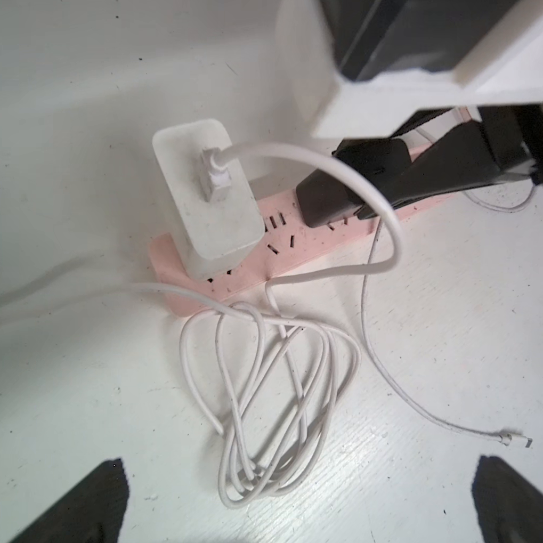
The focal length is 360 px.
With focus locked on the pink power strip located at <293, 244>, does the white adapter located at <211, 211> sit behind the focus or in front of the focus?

in front of the focus

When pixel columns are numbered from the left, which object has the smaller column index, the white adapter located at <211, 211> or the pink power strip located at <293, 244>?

the white adapter

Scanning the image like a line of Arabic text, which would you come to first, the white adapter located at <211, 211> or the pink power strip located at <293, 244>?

the pink power strip

